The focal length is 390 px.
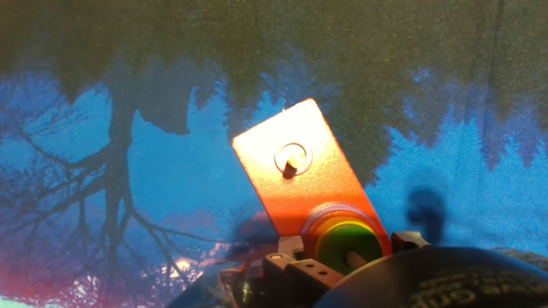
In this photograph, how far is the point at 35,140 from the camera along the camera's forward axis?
0.813 feet

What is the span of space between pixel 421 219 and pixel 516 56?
0.125 metres

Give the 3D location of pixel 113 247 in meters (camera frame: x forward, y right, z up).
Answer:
(0.246, -0.105, -0.058)

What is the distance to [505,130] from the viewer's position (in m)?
0.255

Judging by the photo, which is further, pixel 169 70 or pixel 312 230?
pixel 169 70

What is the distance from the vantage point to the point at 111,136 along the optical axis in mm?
249

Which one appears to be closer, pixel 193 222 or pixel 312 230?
pixel 312 230

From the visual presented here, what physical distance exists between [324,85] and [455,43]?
0.297 ft

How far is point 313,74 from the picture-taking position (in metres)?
0.254

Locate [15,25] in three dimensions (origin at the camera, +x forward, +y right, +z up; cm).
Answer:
(25.0, -17.1, 8.5)

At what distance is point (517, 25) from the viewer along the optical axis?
25.7 centimetres

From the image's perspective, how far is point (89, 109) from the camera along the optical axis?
24.9 cm

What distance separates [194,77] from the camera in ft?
0.824

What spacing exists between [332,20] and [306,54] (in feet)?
0.094

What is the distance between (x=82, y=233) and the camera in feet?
0.808

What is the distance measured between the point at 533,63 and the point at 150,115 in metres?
0.253

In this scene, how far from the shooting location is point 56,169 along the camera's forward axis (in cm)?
24.7

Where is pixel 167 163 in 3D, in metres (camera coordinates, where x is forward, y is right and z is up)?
(0.249, -0.072, -0.005)

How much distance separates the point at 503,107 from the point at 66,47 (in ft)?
0.941

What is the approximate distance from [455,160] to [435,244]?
0.184 ft
